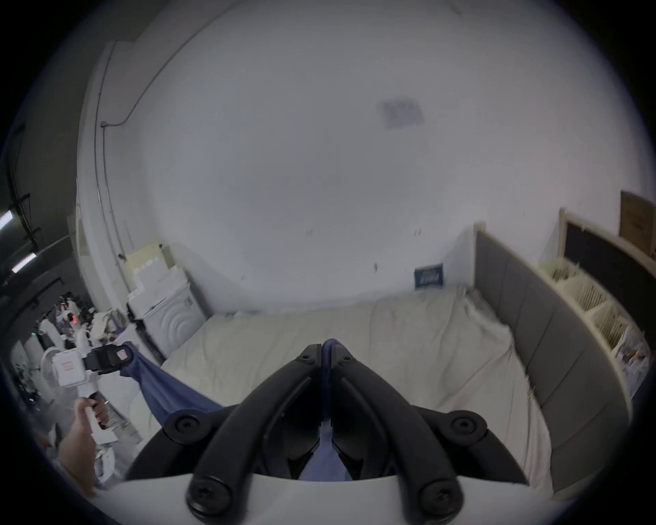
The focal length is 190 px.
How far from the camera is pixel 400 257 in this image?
1.074m

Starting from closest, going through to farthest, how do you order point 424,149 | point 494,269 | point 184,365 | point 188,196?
point 494,269, point 424,149, point 184,365, point 188,196

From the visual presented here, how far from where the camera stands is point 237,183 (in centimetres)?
110.9

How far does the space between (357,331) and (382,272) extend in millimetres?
400

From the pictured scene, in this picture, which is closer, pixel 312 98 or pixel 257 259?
pixel 312 98

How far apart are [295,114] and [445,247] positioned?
113.6 cm

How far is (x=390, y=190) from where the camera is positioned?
94.8 centimetres

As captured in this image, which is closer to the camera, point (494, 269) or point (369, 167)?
point (494, 269)

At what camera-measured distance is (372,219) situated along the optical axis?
1031 millimetres

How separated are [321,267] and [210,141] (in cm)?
117.9

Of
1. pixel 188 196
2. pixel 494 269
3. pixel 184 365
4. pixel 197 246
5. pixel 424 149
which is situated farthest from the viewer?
pixel 197 246

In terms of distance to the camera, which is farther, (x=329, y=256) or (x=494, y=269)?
(x=329, y=256)

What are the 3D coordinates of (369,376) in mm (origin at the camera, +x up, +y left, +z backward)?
(-49, -18, -74)

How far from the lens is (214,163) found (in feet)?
3.547

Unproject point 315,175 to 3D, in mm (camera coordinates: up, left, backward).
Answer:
(482, 70, -999)

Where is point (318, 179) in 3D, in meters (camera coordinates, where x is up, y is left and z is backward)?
(0.456, 0.055, -1.006)

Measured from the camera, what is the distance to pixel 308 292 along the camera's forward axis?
51.34 inches

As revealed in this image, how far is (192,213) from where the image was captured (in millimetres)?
1285

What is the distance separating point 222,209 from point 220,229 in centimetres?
16.0

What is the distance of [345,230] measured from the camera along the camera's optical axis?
108.8 cm

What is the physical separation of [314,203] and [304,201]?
0.060m

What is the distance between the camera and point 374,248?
3.578 feet

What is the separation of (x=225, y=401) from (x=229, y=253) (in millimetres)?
1027
